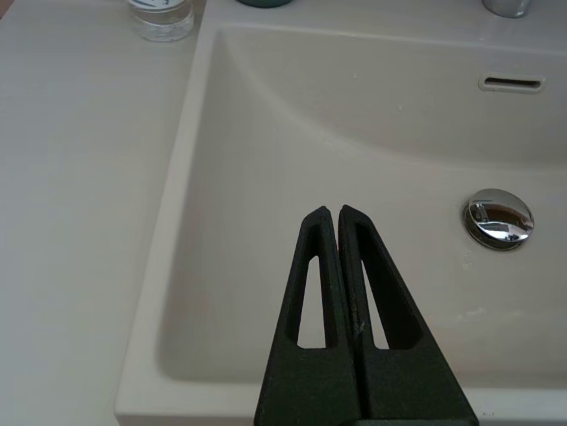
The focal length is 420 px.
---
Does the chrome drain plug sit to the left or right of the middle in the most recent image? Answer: Right.
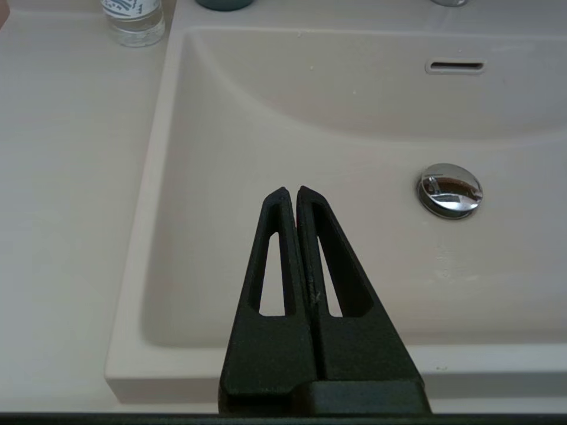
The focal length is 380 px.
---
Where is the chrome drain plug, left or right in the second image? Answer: Right.
